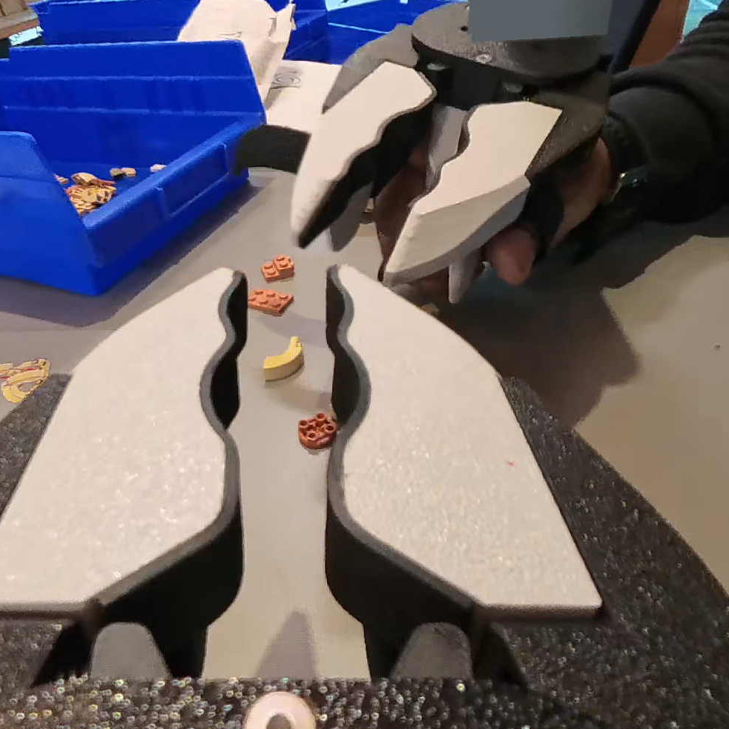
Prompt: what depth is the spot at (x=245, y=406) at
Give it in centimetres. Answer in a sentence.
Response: The depth of the spot at (x=245, y=406) is 26.3 centimetres.

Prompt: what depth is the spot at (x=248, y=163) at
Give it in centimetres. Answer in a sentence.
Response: The depth of the spot at (x=248, y=163) is 37.9 centimetres.

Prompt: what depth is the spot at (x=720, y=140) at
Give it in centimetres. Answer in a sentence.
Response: The depth of the spot at (x=720, y=140) is 34.0 centimetres.

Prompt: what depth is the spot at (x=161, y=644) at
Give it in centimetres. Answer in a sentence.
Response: The depth of the spot at (x=161, y=644) is 7.1 centimetres.

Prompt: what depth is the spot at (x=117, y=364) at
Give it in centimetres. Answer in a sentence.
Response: The depth of the spot at (x=117, y=364) is 9.1 centimetres.

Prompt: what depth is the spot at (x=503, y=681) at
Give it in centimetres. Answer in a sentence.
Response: The depth of the spot at (x=503, y=681) is 6.5 centimetres.

